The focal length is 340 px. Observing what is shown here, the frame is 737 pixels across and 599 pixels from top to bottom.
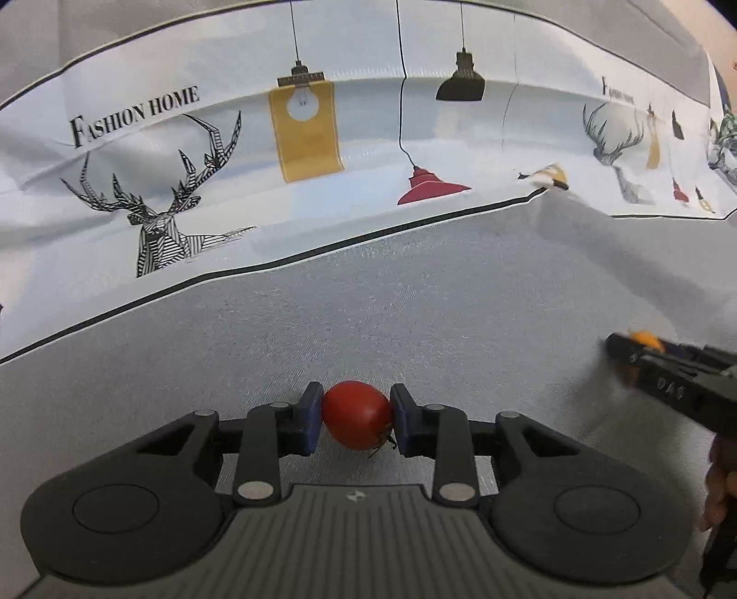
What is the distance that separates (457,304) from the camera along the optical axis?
221 mm

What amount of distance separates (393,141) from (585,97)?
28.2 cm

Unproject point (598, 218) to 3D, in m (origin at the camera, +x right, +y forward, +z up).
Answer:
(0.229, 0.262, 0.086)

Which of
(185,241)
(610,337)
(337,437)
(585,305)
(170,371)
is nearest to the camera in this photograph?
(337,437)

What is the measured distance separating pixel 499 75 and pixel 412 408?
0.354 metres

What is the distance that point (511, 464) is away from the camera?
2.84 inches

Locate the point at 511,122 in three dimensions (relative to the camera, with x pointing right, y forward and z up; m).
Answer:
(0.176, 0.327, 0.215)

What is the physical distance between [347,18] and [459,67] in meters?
0.123

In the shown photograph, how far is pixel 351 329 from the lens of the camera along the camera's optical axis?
20.8cm

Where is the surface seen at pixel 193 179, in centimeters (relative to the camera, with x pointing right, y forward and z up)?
(-15.3, 27.3, 11.9)

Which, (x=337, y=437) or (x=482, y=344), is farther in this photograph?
(x=482, y=344)

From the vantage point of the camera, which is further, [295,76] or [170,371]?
[295,76]

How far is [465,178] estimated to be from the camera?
1.004 ft

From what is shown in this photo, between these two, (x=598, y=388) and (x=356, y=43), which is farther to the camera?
(x=356, y=43)

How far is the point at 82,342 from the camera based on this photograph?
0.188m

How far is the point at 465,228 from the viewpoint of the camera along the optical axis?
10.35 inches

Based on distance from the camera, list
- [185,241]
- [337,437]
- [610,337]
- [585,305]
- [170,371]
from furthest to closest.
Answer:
[185,241]
[585,305]
[610,337]
[170,371]
[337,437]

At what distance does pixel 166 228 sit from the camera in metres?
0.263

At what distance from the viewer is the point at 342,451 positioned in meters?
0.162

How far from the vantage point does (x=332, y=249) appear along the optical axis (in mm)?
247

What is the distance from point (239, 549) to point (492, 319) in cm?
20.5

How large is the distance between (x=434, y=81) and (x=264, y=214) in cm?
21.0

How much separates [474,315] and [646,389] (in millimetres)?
153
